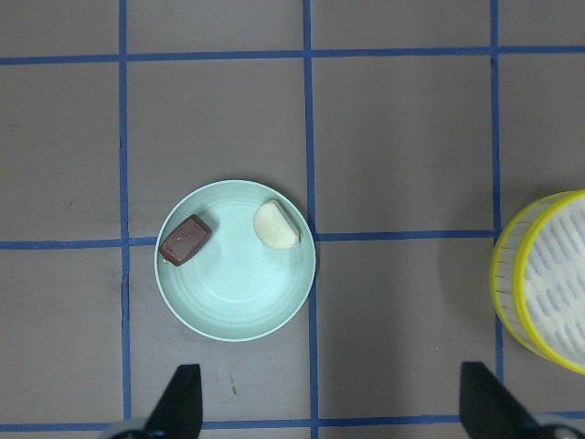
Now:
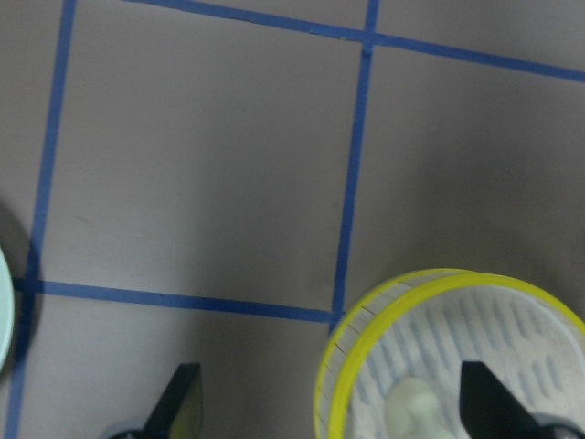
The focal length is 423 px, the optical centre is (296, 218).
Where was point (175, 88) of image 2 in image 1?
[377, 105]
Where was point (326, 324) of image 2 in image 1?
[492, 238]
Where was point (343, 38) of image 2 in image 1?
[477, 54]
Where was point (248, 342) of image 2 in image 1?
[444, 255]
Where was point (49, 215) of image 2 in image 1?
[316, 194]
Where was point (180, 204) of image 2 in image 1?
[391, 176]
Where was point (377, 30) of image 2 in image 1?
[498, 44]
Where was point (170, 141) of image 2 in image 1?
[379, 138]
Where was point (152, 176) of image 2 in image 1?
[371, 162]
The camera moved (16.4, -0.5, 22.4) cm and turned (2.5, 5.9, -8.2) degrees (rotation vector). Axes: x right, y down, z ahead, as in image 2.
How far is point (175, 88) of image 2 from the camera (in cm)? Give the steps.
Match in image 1: (377, 105)
Lens distortion: small
Without the rotation = (377, 105) rotated by (-2.5, -5.9, 8.2) degrees = (346, 135)
Shift in x = 346 - 175 = 171 px
Pixels from centre = 346 - 296 = 50 px
Depth = (focal length · move right - pixels from centre · move ahead) / shift = (423 · 16.4 - 50 · 22.4) / 171 = (6937.2 - 1120) / 171 = 5817.2 / 171 = 34.0 cm
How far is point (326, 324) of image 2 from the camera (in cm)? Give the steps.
Match in image 1: (492, 238)
Lens distortion: small
Without the rotation = (492, 238) rotated by (-2.5, -5.9, 8.2) degrees = (436, 279)
Shift in x = 436 - 326 = 110 px
Pixels from centre = 436 - 296 = 140 px
Depth = (focal length · move right - pixels from centre · move ahead) / shift = (423 · 16.4 - 140 · 22.4) / 110 = (6937.2 - 3136) / 110 = 3801.2 / 110 = 34.6 cm
